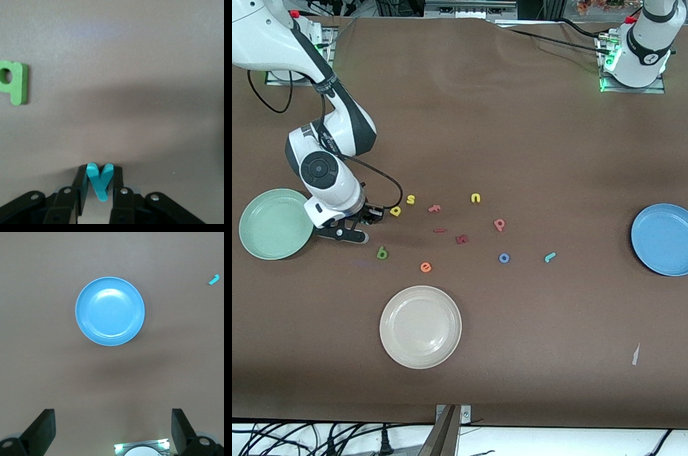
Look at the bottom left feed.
Operator: In which lateral direction, left or right, does the blue plate at (110, 310) sit relative to the gripper?
Robot: Left
Operator: Teleop check — nudging the hand 13 in forward, would it still be short of the blue plate at (110, 310)?
Robot: Yes
Operator: Before grasping, in my camera's picture, do I need to go up or down to point straight at the blue plate at (110, 310)?
Robot: Up
